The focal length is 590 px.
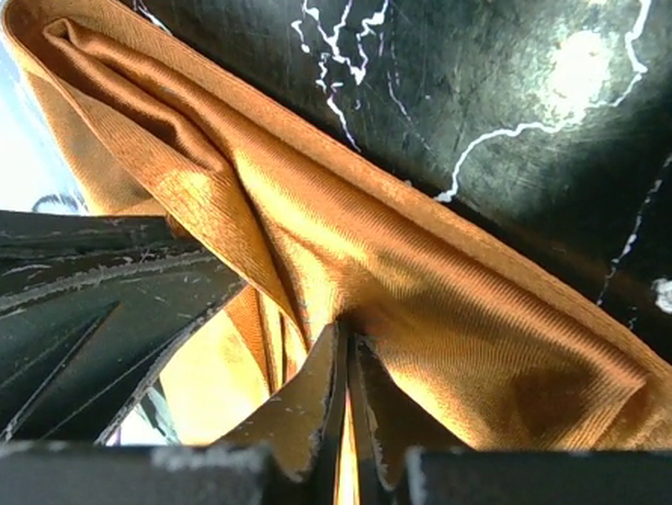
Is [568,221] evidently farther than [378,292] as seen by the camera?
No

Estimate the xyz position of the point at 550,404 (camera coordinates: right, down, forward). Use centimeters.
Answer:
(3.6, 2.6, 9.8)

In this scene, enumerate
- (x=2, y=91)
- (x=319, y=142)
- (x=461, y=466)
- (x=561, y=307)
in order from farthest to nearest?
(x=2, y=91) → (x=319, y=142) → (x=561, y=307) → (x=461, y=466)

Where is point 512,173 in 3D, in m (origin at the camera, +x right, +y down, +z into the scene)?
(0.026, -0.012, 0.087)

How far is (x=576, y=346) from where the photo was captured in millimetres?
88

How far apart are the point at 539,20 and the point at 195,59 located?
0.079m

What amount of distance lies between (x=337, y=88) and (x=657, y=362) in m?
0.067

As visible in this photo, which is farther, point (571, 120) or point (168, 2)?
point (168, 2)

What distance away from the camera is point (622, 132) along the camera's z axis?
7.1 cm

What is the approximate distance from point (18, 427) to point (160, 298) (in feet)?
0.132

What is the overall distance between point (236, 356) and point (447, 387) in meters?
0.096

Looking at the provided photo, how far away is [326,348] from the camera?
0.124m

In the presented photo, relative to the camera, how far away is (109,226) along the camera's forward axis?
0.438 ft

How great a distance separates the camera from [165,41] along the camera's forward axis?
5.16 inches

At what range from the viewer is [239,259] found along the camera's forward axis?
0.132m

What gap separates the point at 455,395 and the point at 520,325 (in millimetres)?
29

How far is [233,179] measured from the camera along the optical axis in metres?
0.128

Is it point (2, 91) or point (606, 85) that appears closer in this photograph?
point (606, 85)

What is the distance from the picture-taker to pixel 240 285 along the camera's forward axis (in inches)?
5.97

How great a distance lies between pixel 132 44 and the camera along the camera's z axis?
140 mm

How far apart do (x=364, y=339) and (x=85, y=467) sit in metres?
0.099

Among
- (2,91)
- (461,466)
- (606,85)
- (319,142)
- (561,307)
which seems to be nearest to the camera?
(461,466)

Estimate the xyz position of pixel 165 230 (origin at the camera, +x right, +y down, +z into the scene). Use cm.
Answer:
(-4.0, -0.5, 14.1)
